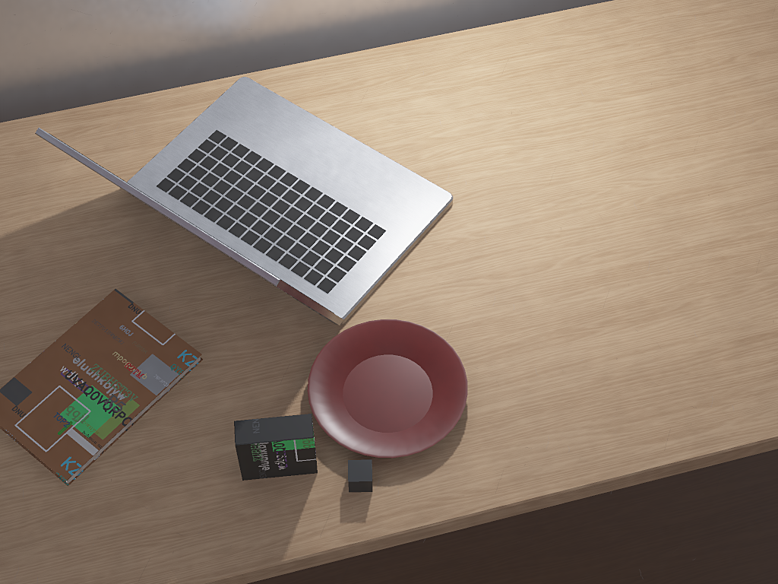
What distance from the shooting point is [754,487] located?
7.745 ft

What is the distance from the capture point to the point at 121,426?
1.45 meters

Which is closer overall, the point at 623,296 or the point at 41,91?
the point at 623,296

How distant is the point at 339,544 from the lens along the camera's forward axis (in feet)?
4.55

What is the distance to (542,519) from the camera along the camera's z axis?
2.33m

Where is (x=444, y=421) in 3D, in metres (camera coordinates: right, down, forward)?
(0.060, 0.138, 1.449)

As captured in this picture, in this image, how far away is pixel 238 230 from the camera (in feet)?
5.24

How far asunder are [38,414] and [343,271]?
373 mm

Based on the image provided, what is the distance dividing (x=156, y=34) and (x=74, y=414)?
0.52m

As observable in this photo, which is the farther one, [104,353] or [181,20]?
[181,20]

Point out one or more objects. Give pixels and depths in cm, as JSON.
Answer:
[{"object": "box", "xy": [276, 446], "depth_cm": 137.3}, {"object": "plate", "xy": [387, 388], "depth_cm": 148.4}]

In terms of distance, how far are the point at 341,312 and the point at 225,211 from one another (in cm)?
20.2

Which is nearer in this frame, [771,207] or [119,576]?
[119,576]

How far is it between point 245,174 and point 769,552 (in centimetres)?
119.4

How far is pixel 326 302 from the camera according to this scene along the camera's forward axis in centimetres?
153.9

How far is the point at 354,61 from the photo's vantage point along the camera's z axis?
176.7 cm

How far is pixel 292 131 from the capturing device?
1683mm

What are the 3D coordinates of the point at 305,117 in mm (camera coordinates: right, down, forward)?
(-104, -218, 1697)
